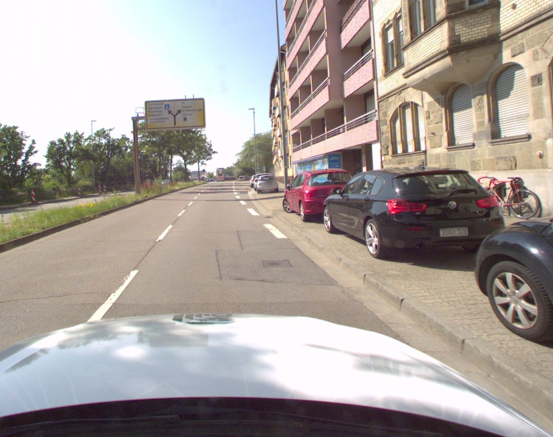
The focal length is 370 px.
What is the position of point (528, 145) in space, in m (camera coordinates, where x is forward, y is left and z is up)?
(9.91, -5.70, 1.76)

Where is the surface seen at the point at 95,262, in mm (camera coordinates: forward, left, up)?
(6558, 3442, -850)

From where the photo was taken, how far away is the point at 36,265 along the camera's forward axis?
614 cm

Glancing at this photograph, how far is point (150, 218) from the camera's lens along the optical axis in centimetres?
1355

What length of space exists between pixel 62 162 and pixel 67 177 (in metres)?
2.24

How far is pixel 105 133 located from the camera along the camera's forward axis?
54.8 meters

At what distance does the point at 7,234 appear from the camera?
26.8 feet

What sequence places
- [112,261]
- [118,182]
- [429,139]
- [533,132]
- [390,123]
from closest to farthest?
1. [112,261]
2. [533,132]
3. [429,139]
4. [390,123]
5. [118,182]

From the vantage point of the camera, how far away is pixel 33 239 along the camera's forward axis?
8.72 metres

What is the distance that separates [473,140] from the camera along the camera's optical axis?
1178 cm

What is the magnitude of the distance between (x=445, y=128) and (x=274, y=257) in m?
8.59

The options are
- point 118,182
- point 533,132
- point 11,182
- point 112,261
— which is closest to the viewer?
point 112,261

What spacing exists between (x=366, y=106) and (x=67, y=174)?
37618 millimetres

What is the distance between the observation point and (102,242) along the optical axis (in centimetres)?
849

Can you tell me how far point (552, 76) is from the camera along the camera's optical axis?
910 cm

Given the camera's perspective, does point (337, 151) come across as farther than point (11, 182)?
No

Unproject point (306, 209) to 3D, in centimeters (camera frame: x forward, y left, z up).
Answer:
(1094, -76, 28)

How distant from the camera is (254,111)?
47.2 metres

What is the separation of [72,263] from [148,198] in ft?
65.6

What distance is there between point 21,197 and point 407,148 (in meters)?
31.5

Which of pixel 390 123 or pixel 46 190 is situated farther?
pixel 46 190

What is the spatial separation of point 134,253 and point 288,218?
19.7 feet

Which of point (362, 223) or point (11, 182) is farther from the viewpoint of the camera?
point (11, 182)
